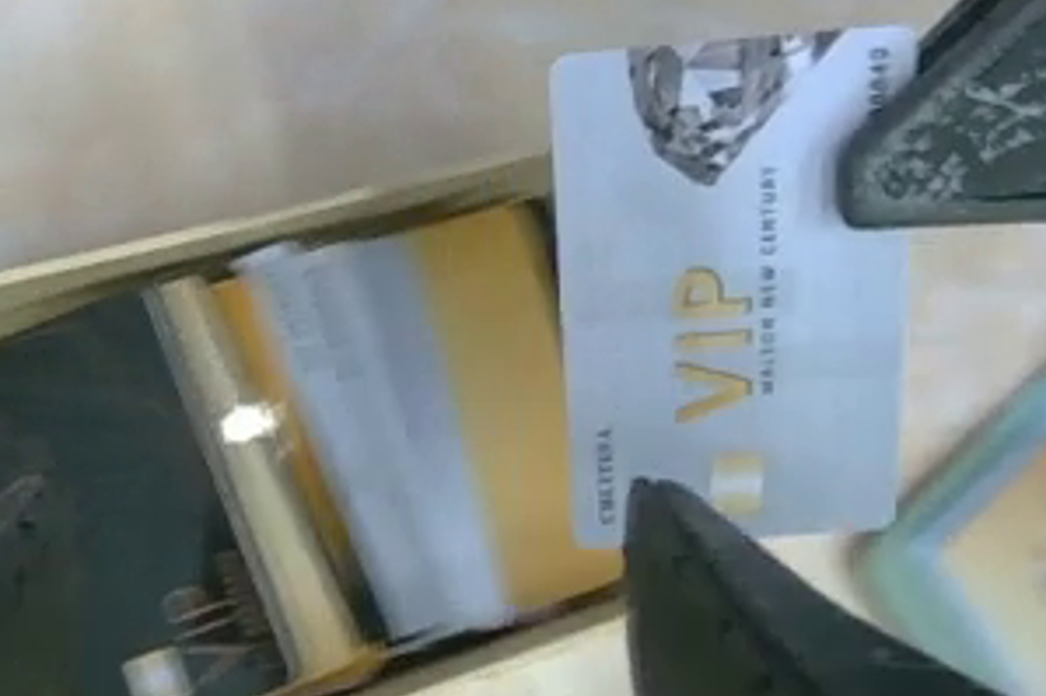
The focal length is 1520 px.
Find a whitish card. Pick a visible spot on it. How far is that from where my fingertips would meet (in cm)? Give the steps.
Where the fingertips would meet: at (346, 522), depth ≈ 14.9 cm
Whitish card: at (729, 292), depth ≈ 23.2 cm
Forward = object depth - fingertip depth = 23.2 - 14.9 = 8.3 cm
Right of the fingertips ≈ 5.9 cm
Down from the fingertips ≈ -2.4 cm
Straight-line distance = √(forward² + right² + down²) = √(8.3² + 5.9² + (-2.4)²) = 10.5 cm
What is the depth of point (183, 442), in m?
0.304
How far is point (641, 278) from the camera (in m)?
0.232
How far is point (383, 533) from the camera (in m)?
0.312
